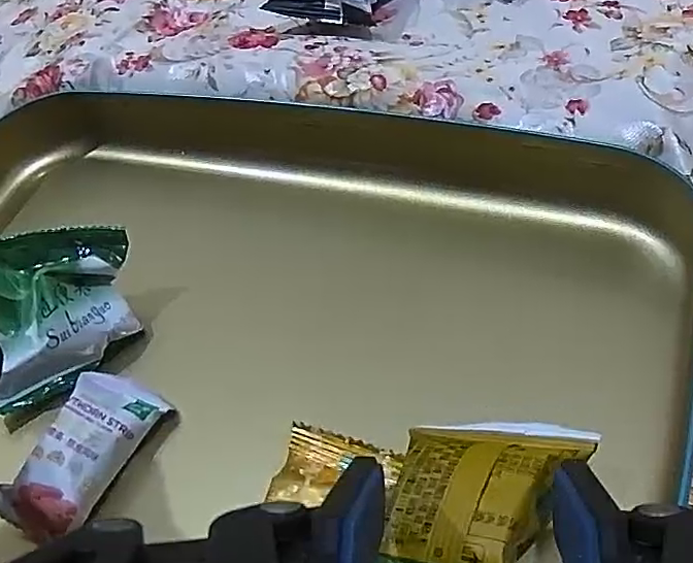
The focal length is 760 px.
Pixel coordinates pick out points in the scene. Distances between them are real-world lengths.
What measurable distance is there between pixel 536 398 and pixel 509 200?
0.08 meters

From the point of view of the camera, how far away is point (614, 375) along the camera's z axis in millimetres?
230

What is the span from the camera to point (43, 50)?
0.37 meters

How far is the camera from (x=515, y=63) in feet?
0.95

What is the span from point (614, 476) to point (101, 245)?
0.620ft

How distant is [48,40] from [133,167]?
0.11 m

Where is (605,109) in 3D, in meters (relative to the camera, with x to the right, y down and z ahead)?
(0.094, -0.064, 0.266)

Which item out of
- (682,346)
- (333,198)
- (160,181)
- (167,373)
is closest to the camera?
(682,346)

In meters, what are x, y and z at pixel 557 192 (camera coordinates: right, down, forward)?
(0.076, -0.033, 0.271)

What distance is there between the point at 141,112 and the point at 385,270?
0.14 meters

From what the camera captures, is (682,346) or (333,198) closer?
(682,346)

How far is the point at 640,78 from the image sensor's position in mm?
271

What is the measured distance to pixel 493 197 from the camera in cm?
28.1

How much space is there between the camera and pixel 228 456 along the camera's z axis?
0.788 ft

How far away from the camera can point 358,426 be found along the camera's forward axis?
0.24 metres

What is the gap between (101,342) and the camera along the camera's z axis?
0.858 feet

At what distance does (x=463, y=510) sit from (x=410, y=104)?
6.20 inches

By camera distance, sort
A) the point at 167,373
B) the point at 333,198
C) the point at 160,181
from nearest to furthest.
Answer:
the point at 167,373, the point at 333,198, the point at 160,181

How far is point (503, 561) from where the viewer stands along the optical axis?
0.18 meters

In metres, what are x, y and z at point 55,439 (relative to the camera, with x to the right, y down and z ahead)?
(-0.093, 0.049, 0.228)

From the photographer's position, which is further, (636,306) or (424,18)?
(424,18)

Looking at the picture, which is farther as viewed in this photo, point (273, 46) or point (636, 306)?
point (273, 46)

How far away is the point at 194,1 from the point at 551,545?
0.30 meters
